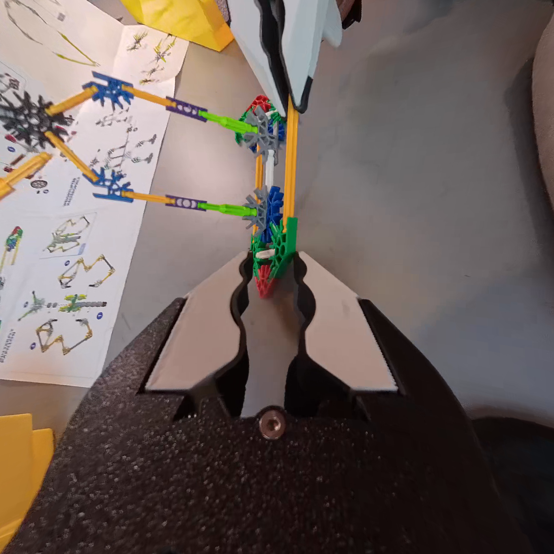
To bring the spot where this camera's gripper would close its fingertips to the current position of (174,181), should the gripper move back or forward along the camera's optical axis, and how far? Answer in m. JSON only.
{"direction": "forward", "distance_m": 0.098}

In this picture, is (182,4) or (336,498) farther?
(182,4)

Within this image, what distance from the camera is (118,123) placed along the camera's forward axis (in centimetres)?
32.3

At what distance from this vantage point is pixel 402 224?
0.165 meters

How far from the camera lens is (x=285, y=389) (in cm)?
15.2

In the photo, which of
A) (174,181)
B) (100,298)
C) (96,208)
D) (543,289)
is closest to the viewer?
(543,289)

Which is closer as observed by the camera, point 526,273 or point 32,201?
point 526,273

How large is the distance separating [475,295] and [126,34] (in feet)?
2.068

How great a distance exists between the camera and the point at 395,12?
0.780 feet

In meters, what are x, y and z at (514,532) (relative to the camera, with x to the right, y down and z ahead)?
(0.042, 0.046, 0.042)

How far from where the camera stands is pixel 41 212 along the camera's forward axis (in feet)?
0.973

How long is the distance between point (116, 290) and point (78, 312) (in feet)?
0.146

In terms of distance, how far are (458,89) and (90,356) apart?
0.382 metres

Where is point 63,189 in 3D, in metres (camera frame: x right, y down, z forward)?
(-0.280, -0.115, 0.305)

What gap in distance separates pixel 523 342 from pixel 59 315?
36.5 centimetres

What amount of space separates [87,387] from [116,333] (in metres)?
0.048

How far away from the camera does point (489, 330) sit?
0.430 ft

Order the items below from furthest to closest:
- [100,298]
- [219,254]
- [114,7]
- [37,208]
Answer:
[114,7], [37,208], [100,298], [219,254]

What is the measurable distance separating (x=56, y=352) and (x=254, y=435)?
0.263m

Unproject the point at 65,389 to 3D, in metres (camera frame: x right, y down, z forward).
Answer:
(-0.183, 0.097, 0.201)

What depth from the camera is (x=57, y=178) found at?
313mm

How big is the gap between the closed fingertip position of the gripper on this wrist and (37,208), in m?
0.347

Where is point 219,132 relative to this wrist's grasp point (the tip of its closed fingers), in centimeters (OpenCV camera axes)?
(-6.3, -14.5, 10.3)

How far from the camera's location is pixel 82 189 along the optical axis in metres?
0.295

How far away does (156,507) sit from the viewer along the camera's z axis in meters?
0.041

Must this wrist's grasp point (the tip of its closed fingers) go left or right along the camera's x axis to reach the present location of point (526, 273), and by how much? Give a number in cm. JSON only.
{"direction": "right", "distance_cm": 14.5}

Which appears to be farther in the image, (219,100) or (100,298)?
(219,100)
